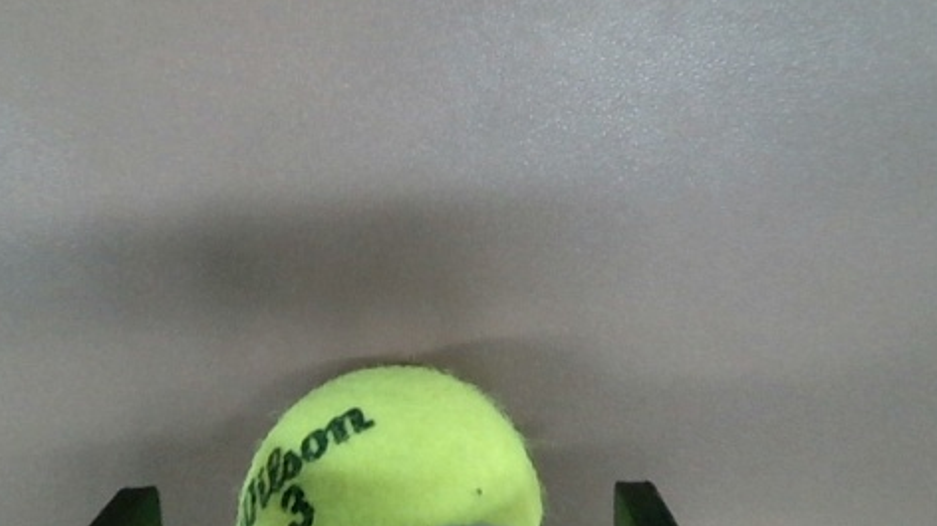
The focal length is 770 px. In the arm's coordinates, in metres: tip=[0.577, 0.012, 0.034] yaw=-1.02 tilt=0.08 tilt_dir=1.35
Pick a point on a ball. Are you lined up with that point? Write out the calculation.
Ball: at (388, 519)
Spot straight below the gripper: (388, 499)
Error right in the image ≈ 0.001 m
Error up in the image ≈ 0.000 m
Image right, in the arm's axes = (cos(yaw), sin(yaw)) = (cos(-1.02), sin(-1.02)) = (0.523, -0.852)
Image up, in the arm's axes = (-sin(yaw), cos(yaw)) = (0.852, 0.523)
Move = error right × image right + error up × image up = 0.001 × (0.523, -0.852) + 0.000 × (0.852, 0.523) = (0.001, -0.001) m
Goal = tip + move = (0.577, 0.012) + (0.001, -0.001) = (0.578, 0.011) m
Length of the move = √(0.001² + (-0.001)²) = 0.001 m
Lined up (within 0.02 m)? 0.001 < 0.02, so yes
